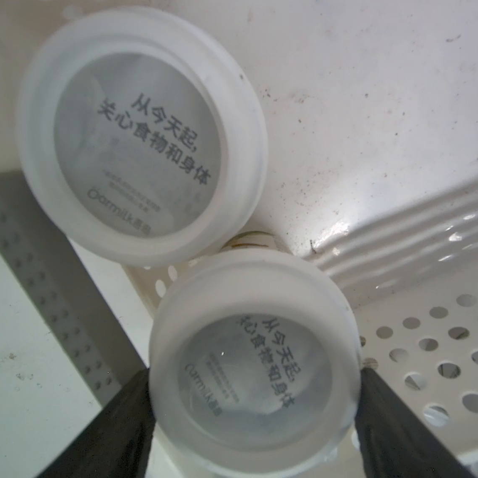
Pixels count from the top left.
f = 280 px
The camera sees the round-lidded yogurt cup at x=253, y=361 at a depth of 8.6 centimeters.
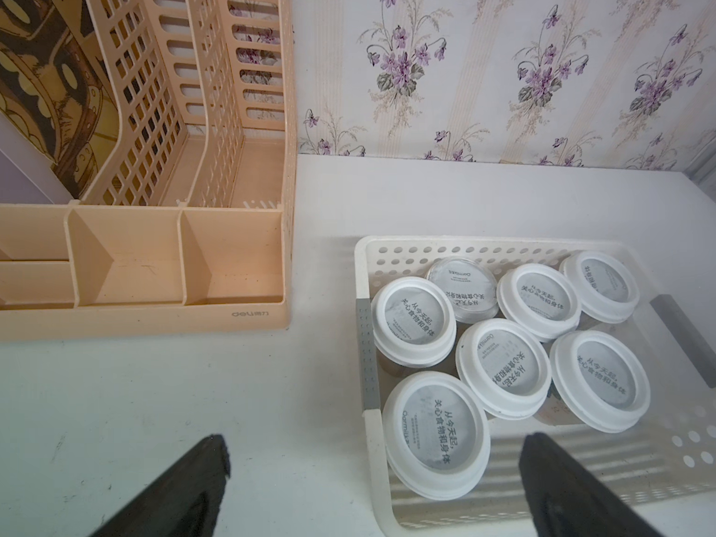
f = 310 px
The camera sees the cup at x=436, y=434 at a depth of 20.5 centimeters.
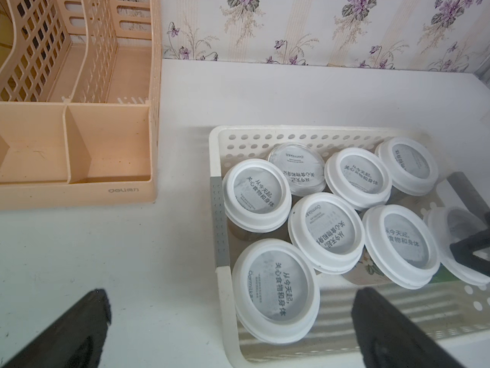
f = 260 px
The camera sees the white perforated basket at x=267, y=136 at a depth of 30.7 centimeters.
